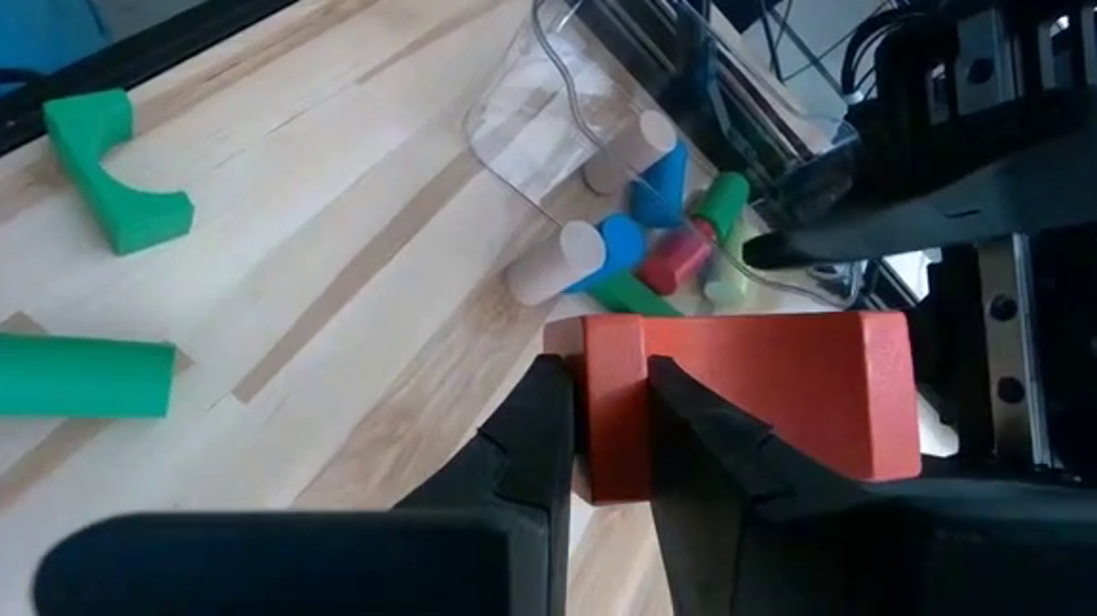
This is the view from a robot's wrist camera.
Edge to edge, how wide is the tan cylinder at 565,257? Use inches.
1.0 in
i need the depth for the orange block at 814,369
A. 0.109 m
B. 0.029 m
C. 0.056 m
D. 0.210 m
A
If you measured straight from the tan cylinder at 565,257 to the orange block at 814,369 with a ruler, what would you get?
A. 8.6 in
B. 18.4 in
A
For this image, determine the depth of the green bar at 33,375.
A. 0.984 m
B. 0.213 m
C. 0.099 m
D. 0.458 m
B
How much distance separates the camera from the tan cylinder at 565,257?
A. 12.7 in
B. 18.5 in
A
